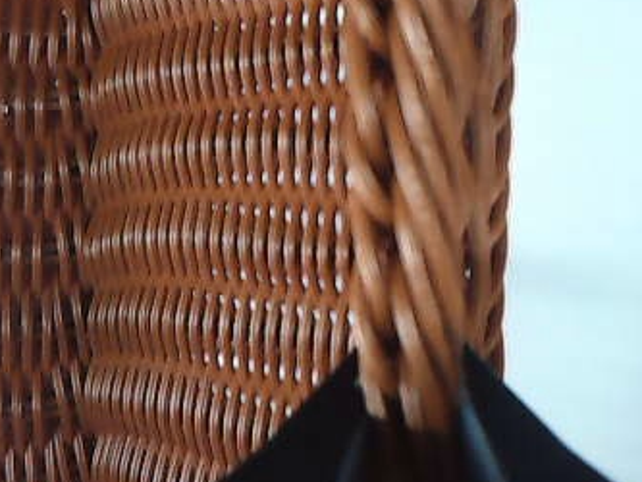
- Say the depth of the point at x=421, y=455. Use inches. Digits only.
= 4.3
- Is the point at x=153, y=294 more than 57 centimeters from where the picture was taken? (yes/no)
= No.
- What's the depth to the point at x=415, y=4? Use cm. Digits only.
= 10.4
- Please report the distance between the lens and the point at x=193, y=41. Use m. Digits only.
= 0.233
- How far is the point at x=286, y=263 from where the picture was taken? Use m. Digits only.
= 0.208
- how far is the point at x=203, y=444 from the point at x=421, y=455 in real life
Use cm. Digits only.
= 12.6
